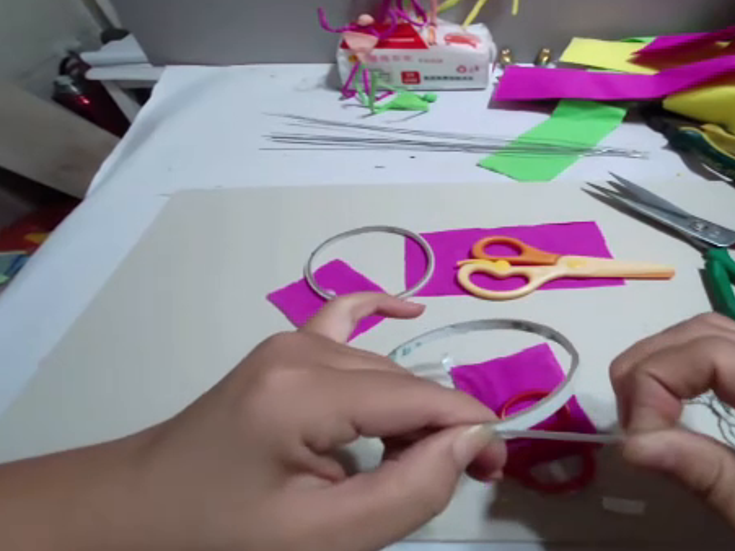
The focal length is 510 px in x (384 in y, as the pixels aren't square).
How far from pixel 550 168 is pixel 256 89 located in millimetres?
360

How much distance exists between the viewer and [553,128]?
436 millimetres

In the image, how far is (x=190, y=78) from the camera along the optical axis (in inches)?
23.76

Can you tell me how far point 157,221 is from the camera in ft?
1.334

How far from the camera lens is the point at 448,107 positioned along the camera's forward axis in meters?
0.487

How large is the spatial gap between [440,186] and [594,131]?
0.173m

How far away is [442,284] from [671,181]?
0.227 meters

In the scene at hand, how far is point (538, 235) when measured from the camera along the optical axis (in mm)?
337

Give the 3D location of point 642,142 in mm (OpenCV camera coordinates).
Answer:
(246, -155, 403)

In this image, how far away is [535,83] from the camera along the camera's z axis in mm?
456

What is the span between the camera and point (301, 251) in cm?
36.0

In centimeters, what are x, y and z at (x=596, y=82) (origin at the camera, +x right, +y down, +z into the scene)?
(22.0, -24.4, 42.6)

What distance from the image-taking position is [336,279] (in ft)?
1.120

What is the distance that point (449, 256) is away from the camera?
336 mm

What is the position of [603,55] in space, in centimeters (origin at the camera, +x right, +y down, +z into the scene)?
(24.8, -30.7, 45.9)
